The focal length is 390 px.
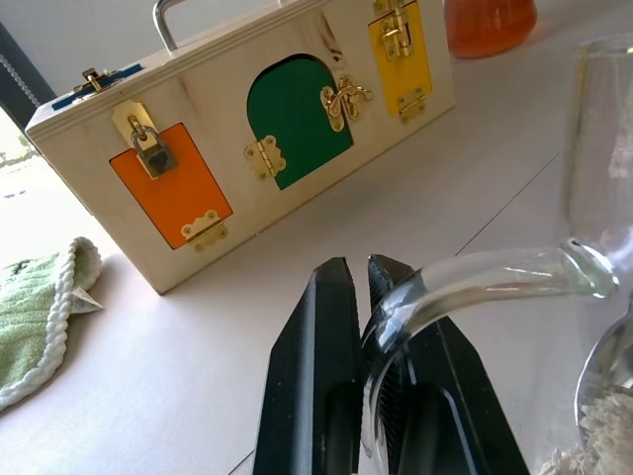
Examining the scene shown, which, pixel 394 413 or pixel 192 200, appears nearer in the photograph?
pixel 394 413

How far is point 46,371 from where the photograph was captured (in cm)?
23.9

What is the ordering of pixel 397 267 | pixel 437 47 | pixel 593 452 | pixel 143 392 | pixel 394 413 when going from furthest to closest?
pixel 437 47
pixel 143 392
pixel 593 452
pixel 397 267
pixel 394 413

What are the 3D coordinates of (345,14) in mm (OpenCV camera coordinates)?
(18, -148, 254)

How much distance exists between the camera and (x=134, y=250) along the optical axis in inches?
9.82

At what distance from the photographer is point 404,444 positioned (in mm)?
66

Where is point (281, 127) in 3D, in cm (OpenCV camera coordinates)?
(-2.5, -7.6, 26.4)

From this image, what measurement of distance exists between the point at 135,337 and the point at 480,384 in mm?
238

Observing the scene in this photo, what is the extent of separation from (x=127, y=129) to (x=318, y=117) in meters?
0.126

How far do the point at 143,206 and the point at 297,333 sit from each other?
20.6 cm

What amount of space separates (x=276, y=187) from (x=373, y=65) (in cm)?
11.3

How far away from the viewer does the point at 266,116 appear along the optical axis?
256 mm

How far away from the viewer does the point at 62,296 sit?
10.95 inches

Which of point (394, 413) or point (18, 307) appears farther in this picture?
point (18, 307)

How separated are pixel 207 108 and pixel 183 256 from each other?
3.97 inches

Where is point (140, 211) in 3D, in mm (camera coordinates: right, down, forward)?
(-110, -17, 240)

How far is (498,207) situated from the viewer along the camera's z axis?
0.731ft

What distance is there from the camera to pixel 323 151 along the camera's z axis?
0.291m

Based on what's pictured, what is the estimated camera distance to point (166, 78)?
21.6cm

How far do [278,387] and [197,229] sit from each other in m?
0.220

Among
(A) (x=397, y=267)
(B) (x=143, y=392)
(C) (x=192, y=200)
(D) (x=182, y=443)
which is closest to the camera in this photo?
(A) (x=397, y=267)

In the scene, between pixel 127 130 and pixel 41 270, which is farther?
pixel 41 270

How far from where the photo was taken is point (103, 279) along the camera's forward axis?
0.316 metres
